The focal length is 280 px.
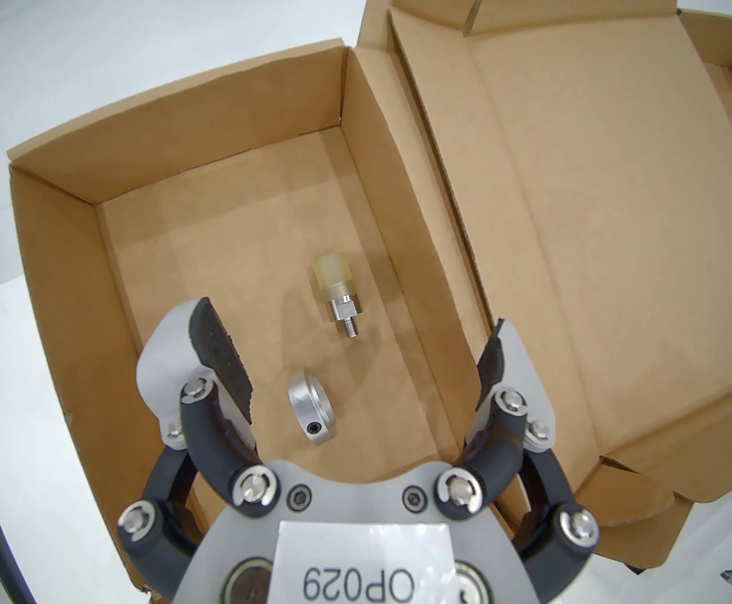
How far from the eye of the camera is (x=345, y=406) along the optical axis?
204 millimetres

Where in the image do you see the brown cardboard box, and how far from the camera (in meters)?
[229,115], 0.169 meters

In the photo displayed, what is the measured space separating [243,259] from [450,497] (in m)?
0.196

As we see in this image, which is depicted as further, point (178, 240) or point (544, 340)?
point (178, 240)

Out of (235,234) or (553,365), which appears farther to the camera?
(235,234)

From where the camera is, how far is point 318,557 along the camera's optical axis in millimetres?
48

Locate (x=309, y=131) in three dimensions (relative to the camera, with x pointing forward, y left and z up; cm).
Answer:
(21.0, 3.7, 13.8)

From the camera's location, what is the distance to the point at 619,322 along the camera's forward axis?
17.2cm

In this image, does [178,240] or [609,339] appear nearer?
[609,339]

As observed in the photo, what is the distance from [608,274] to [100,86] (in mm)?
401

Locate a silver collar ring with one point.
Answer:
(311, 406)

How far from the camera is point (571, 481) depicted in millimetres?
154

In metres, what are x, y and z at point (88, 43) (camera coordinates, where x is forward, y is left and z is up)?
(0.195, 0.224, 0.221)

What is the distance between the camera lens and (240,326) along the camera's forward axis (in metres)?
0.201

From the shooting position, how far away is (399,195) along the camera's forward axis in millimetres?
164

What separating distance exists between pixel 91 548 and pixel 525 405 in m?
0.310

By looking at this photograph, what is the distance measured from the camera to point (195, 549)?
6.1 centimetres

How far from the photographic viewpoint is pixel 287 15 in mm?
212

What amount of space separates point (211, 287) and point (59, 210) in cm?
10.5
